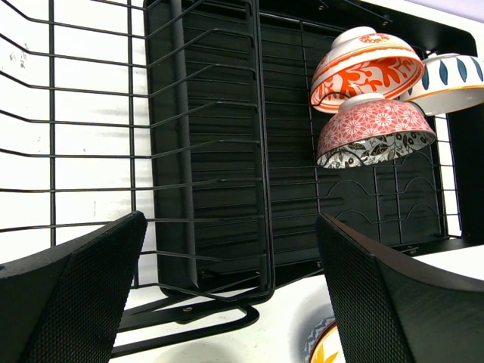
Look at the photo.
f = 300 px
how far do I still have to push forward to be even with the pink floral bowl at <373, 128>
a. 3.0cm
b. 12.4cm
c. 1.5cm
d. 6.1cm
b
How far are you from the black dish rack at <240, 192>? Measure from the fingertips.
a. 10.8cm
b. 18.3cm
b
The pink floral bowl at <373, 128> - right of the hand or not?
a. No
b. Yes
b
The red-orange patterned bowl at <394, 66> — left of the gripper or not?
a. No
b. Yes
a
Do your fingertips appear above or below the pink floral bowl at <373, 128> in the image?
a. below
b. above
a
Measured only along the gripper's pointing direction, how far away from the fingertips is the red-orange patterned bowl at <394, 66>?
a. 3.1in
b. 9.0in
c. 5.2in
b
